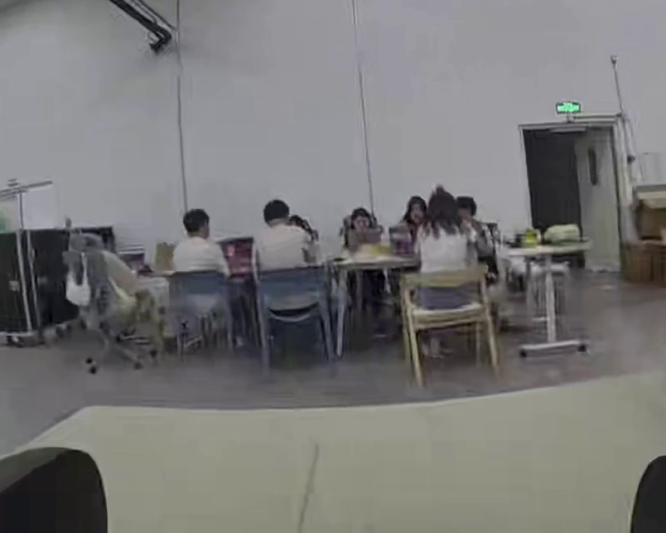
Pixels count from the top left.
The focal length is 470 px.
**Quick one: how much further out is the spot at pixel x=279, y=179 than the spot at pixel x=134, y=271?**
Roughly 7.0 ft.

**how far the spot at pixel x=300, y=292 from the spot at pixel x=58, y=35**
Roughly 22.1 ft.

**How far off is the spot at pixel x=238, y=71 from the spot at pixel x=134, y=271?**
Roughly 11.4 ft.

**What depth does the camera see the spot at pixel x=238, y=71 at?**
Roughly 20.3 ft.

**Give me the depth of the spot at pixel x=58, y=35.**
Roughly 21.1 ft.

